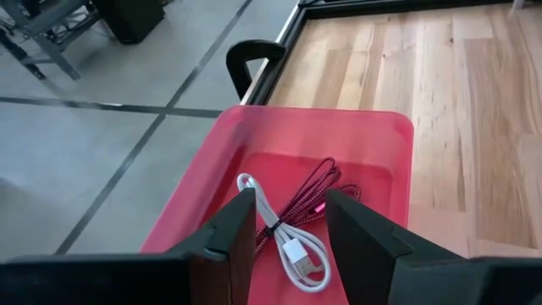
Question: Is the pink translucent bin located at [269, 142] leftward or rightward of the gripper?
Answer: Left, no doubt.

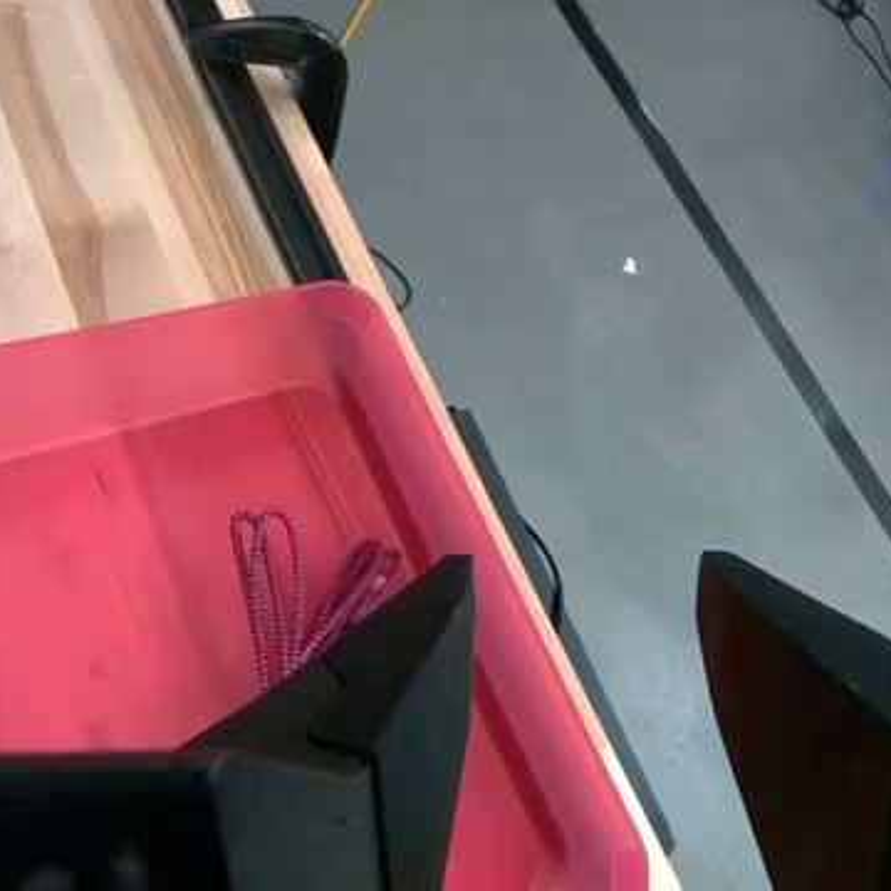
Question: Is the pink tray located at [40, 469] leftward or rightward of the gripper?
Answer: Left, no doubt.

